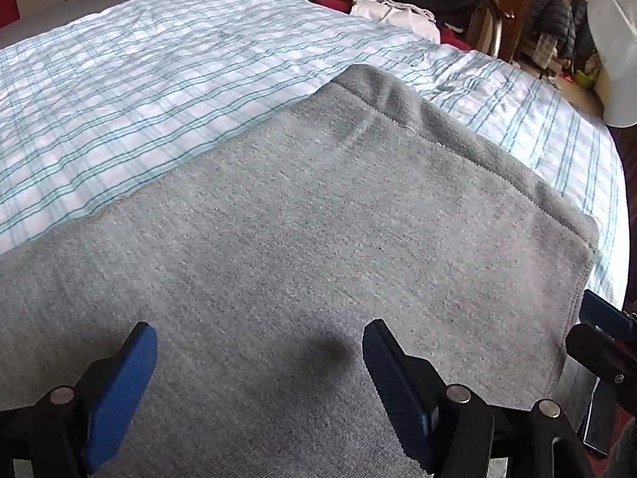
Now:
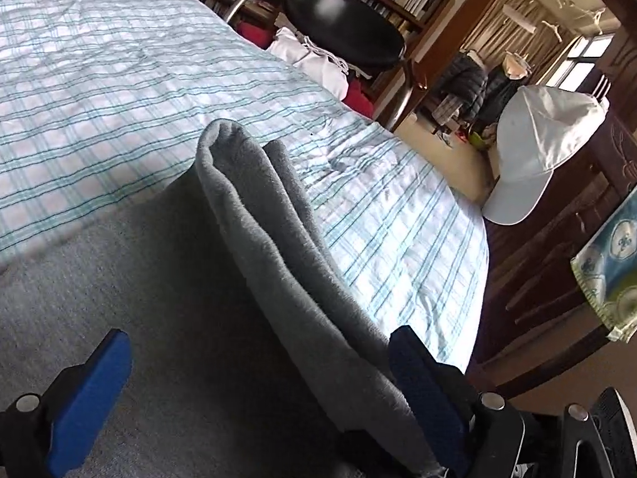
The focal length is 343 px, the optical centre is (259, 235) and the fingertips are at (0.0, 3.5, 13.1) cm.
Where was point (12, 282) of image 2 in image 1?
[102, 216]
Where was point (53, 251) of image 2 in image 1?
[148, 184]
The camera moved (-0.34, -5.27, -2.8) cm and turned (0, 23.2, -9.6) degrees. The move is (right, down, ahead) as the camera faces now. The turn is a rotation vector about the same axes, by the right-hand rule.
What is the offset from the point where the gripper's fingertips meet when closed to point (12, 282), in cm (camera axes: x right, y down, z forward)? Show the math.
Same point in image 1: (102, 216)
Lens distortion: too large to triangulate
Depth: about 14.7 cm
Right of the camera: about -13.2 cm
Down from the camera: about 2.5 cm
Offset = (right, down, depth) - fingertips = (-13.2, 2.5, 14.7) - (0.0, 3.5, 13.1) = (-13.2, -1.0, 1.6) cm
Between the fingers? no
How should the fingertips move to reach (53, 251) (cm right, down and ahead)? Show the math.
Same point in image 1: (148, 184)
Lens distortion: large, but it mostly cancels out here
Without the rotation = (148, 184) rotated by (0, -23.2, 9.6) degrees = (-25, 135)
Disparity in y = 135 - 251 = -116 px
Pixels from centre = 135 - 235 = -100 px
Depth = (focal length * move down - pixels from centre * move ahead) / disparity = (343 * (-5.27) - (-100) * (-2.8)) / (-116) = (-1807.61 - 280) / (-116) = -2087.61 / (-116) = 18.0 cm
Right of the camera: about -12.5 cm
Down from the camera: about 1.0 cm
Offset = (right, down, depth) - fingertips = (-12.5, 1.0, 18.0) - (0.0, 3.5, 13.1) = (-12.5, -2.5, 4.9) cm
Between the fingers? no
